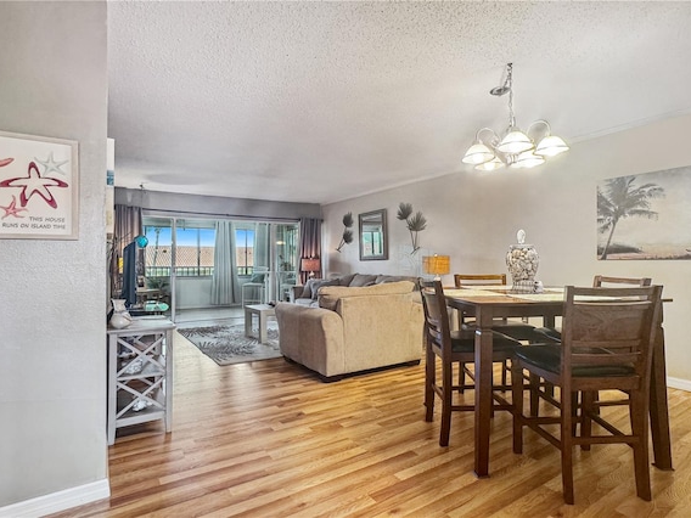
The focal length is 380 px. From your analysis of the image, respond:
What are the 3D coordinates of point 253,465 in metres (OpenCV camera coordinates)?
(-0.48, 1.09, 2.03)

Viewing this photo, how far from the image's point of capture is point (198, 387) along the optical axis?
3.35 meters

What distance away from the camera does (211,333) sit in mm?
5777

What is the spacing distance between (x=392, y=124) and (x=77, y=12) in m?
2.44

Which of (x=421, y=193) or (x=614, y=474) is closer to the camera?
(x=614, y=474)

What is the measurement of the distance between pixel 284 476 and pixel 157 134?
338 cm

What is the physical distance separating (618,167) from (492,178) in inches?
56.1

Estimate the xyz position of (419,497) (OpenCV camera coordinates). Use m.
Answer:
(0.34, 1.08, 1.73)

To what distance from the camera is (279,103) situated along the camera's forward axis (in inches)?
121

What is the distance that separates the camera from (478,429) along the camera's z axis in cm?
189

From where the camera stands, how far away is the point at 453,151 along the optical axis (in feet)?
14.3

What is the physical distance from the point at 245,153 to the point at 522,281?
337cm

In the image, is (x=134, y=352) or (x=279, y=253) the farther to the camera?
(x=279, y=253)

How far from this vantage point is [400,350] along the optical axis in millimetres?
3796

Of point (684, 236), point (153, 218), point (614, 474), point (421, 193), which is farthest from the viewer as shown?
point (153, 218)

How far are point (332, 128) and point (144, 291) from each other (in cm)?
493

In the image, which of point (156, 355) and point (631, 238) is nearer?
point (156, 355)

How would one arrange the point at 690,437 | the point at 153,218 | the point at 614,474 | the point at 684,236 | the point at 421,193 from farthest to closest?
the point at 153,218 > the point at 421,193 > the point at 684,236 > the point at 690,437 > the point at 614,474

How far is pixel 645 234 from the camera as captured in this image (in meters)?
3.33

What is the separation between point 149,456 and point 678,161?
4.46 metres

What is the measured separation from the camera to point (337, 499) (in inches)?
68.2

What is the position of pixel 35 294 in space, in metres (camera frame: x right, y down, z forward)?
(-1.31, 0.15, 1.66)

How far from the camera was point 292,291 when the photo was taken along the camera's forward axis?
7098 mm
